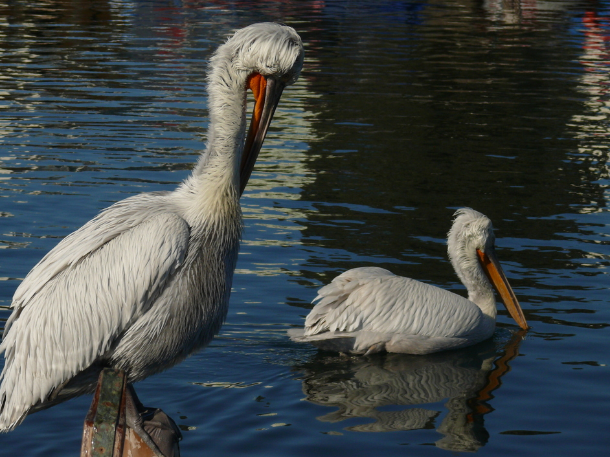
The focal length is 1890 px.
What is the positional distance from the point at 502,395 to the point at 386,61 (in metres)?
22.7

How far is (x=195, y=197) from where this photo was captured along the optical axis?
7773 millimetres

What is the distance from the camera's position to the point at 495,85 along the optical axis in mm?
29367

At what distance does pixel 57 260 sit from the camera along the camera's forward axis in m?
7.57

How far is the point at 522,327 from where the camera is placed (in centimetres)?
1266

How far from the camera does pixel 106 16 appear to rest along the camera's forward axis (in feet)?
143

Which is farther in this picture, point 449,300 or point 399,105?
point 399,105

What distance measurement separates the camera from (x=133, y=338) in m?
7.56

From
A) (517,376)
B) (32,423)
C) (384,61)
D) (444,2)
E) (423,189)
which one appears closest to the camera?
(32,423)

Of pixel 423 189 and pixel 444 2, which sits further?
pixel 444 2

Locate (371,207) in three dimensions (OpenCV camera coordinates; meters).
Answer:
(0.61, -0.19, 17.27)

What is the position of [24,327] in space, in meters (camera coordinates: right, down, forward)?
(-1.11, 0.39, 7.48)

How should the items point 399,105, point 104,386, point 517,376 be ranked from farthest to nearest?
point 399,105, point 517,376, point 104,386

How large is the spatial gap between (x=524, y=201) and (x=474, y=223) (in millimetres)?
4840

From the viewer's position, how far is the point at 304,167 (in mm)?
19517

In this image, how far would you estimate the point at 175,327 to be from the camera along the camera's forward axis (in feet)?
25.1

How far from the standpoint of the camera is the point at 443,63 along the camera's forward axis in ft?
108

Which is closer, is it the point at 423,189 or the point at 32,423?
the point at 32,423

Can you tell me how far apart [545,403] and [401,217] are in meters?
6.31

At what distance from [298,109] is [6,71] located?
5.78 metres

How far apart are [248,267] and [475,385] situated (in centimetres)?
351

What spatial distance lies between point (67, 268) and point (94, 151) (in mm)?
12489

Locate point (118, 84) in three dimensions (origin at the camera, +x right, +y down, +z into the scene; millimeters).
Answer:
(-2684, -2070, 27173)
